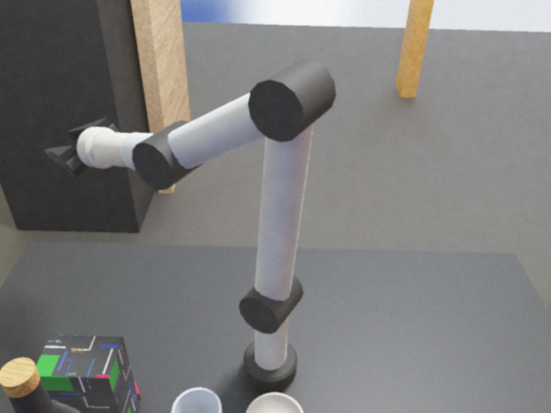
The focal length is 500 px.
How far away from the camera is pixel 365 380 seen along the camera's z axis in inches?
31.13

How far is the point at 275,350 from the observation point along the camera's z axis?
2.416 ft

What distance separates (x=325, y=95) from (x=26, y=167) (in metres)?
1.830

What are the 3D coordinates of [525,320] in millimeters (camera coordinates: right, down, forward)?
(454, 207, 897)

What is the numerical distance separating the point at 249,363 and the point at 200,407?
0.099m

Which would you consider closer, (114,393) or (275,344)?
(114,393)

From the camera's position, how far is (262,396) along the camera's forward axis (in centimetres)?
73.6

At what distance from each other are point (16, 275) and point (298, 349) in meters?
0.564

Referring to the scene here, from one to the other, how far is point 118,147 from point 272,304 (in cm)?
29.2

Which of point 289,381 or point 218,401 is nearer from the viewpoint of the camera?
point 218,401

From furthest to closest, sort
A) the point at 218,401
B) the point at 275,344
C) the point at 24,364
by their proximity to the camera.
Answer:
1. the point at 275,344
2. the point at 218,401
3. the point at 24,364

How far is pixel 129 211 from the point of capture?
6.977ft

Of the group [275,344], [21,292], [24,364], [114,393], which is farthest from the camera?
[21,292]

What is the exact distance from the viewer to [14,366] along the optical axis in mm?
452

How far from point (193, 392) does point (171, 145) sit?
1.132 feet

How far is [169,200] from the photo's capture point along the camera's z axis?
94.86 inches

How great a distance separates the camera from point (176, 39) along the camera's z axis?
2.457 metres

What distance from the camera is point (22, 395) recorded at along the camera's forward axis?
445 millimetres

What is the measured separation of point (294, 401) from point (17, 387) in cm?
40.8

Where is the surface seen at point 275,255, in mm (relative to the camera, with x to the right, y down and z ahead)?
(1, 61, 618)

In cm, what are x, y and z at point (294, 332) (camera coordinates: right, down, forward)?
(3.2, 22.0, 86.6)

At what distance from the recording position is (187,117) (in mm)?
2787
